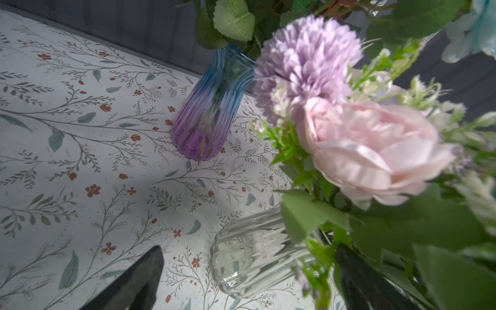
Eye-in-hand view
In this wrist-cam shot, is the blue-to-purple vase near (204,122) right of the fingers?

Nope

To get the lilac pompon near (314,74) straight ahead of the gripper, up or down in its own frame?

Up

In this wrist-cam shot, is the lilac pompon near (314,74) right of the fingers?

Yep

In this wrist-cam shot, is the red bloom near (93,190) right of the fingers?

Nope

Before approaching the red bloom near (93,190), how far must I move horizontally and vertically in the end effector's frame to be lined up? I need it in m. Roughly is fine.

Left by 0.21 m, down by 0.06 m

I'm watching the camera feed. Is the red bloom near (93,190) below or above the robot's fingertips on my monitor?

Above

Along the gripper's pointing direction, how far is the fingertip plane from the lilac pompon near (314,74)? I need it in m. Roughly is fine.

0.03 m

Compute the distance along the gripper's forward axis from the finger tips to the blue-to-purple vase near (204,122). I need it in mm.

223 mm

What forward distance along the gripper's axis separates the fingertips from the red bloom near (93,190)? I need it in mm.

139 mm

